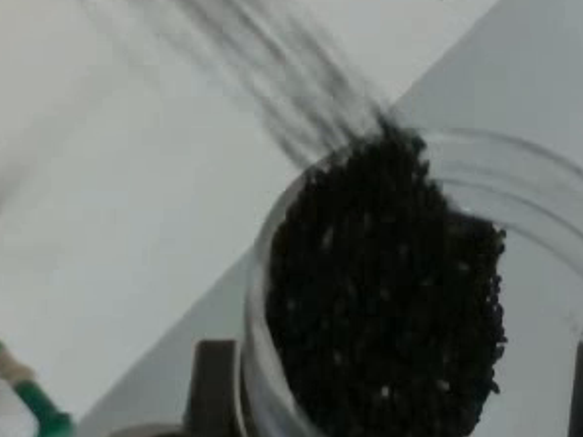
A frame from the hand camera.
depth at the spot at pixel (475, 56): 4 feet
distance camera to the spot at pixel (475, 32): 4 feet
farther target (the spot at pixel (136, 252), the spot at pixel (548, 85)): the spot at pixel (548, 85)
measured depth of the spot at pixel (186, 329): 4 feet
